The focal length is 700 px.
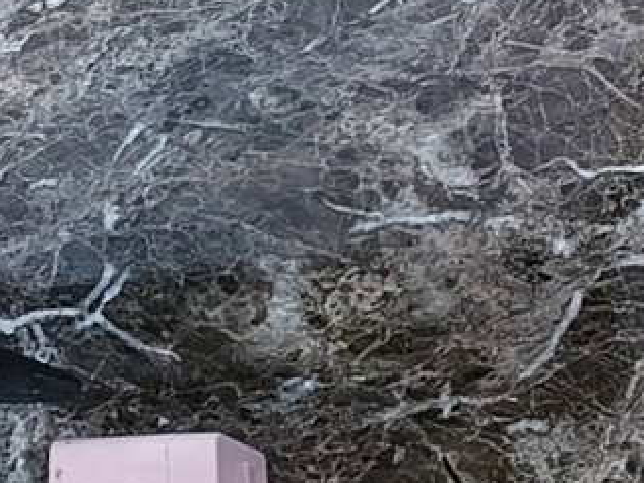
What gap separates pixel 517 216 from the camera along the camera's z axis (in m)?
0.276

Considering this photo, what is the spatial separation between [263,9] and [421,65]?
0.302 ft

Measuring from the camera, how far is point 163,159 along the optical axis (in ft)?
1.045

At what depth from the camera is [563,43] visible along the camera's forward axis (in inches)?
12.02

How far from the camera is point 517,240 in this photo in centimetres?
27.1

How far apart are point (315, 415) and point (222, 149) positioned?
0.129 m

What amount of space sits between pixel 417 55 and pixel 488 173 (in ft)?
0.232

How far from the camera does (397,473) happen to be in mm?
243

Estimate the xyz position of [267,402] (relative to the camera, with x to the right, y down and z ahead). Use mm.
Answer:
(-21, 62, 263)

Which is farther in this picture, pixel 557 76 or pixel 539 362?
pixel 557 76

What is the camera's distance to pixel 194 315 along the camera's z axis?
284mm

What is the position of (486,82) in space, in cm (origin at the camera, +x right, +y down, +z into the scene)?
(7.4, -7.2, 30.4)

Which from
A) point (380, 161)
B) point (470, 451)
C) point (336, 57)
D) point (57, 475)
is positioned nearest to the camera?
point (57, 475)

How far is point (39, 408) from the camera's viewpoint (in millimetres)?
279

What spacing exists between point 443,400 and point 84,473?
0.428 ft

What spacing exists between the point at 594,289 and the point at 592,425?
0.053 metres

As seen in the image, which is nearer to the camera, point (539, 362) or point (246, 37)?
point (539, 362)

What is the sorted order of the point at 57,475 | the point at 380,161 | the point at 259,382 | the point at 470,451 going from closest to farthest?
the point at 57,475 < the point at 470,451 < the point at 259,382 < the point at 380,161

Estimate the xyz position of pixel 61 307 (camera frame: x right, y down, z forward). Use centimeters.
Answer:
(-11.6, 2.9, 29.7)

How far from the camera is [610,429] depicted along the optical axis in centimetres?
23.5

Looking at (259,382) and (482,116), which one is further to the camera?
(482,116)

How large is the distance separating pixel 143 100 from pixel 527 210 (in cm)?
19.2

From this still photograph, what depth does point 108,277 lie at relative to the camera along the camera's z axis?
29.9 centimetres
